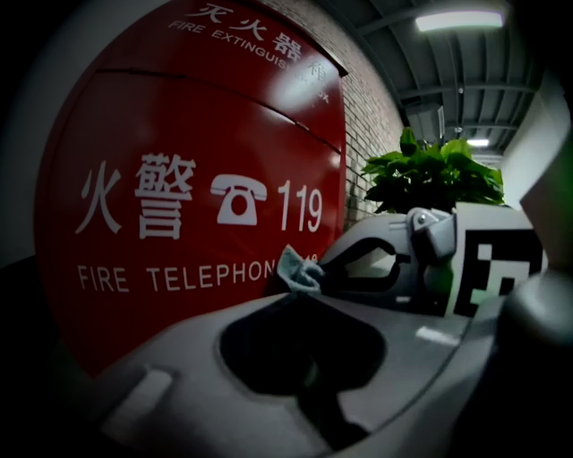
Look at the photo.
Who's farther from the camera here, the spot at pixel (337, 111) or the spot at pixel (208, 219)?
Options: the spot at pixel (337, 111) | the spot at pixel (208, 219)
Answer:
the spot at pixel (337, 111)
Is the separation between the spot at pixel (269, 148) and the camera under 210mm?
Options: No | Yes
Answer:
Yes
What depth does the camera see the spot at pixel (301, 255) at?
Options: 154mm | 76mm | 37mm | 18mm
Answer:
154mm
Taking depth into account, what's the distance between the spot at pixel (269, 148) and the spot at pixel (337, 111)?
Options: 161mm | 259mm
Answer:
161mm
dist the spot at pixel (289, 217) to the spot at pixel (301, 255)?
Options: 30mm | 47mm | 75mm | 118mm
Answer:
47mm
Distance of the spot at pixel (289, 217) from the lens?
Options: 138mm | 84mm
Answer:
138mm
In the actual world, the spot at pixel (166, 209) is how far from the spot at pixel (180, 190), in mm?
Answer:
16mm.
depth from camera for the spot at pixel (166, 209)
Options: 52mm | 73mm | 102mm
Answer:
73mm
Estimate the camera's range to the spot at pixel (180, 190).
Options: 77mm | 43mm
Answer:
77mm
